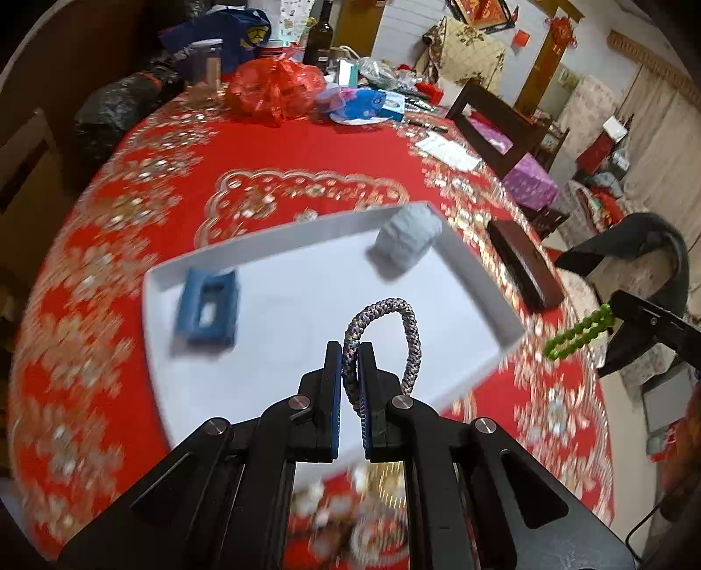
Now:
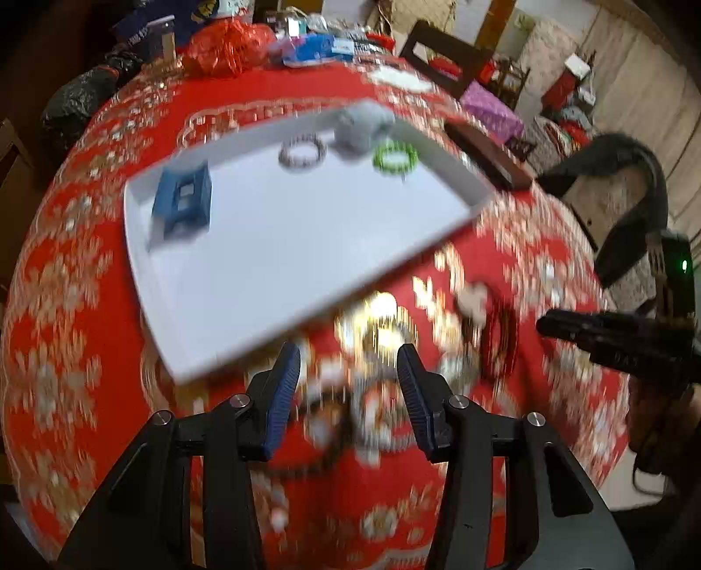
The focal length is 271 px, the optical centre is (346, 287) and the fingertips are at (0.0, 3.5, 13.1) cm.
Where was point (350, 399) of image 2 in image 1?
[352, 528]
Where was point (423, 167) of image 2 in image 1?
[463, 293]
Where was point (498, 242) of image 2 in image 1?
[517, 375]
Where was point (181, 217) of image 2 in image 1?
[204, 335]
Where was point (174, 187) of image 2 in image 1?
[199, 291]
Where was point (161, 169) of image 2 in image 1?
[187, 264]
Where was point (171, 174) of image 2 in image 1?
[197, 274]
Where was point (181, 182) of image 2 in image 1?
[207, 284]
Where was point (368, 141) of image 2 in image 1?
[411, 260]
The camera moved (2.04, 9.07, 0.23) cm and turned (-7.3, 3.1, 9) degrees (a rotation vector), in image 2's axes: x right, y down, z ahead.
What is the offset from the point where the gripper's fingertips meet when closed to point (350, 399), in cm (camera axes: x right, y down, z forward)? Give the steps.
Same point in image 1: (352, 528)
Lens distortion: too large to triangulate
Depth ≈ 17.0 cm
Right of the camera ≈ 0.2 cm
Down from the camera ≈ 7.5 cm
From the fingertips = (right, down, depth) - fingertips = (0.2, 7.5, 17.0) - (0.0, 3.5, 13.1) = (0.2, 4.0, 3.9) cm
Between the fingers? no
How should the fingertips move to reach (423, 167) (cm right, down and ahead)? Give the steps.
Same point in image 1: (463, 293)
Lens distortion: too large to triangulate
Depth ≈ 30.2 cm
Right of the camera ≈ 9.5 cm
Down from the camera ≈ -14.9 cm
From the fingertips = (right, down, depth) - fingertips = (9.5, -14.9, 30.2) - (0.0, 3.5, 13.1) = (9.5, -18.4, 17.1) cm
Between the fingers? no
